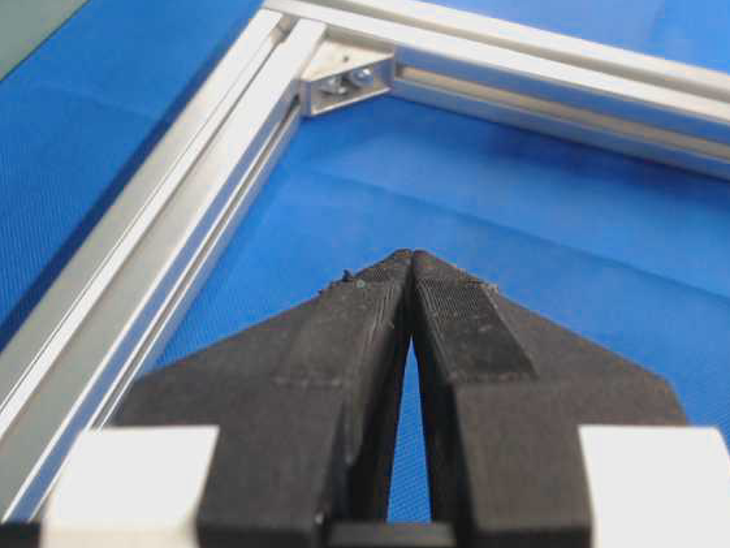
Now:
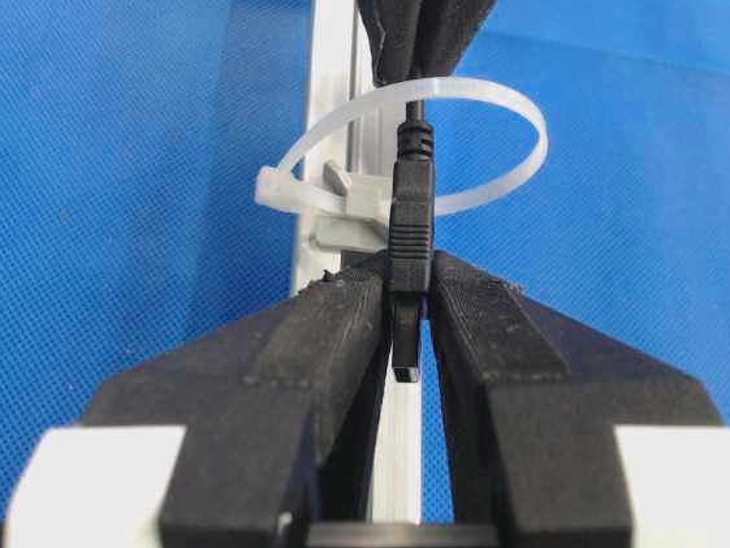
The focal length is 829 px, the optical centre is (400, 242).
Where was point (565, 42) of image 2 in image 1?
out of view
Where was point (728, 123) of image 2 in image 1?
out of view
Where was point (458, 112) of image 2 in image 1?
out of view
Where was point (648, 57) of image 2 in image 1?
out of view
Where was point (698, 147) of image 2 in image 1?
out of view
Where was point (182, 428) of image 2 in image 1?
on the gripper
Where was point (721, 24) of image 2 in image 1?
out of view
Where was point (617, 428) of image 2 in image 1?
on the gripper
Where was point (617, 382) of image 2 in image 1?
on the gripper
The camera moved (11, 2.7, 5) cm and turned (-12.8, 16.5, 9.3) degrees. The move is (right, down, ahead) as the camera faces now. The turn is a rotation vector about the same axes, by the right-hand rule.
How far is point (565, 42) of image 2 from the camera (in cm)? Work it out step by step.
Same point in image 1: out of view, so can't triangulate
Depth ≈ 27.0 cm
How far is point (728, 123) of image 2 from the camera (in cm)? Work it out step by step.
Same point in image 1: out of view, so can't triangulate
Depth ≈ 26.7 cm
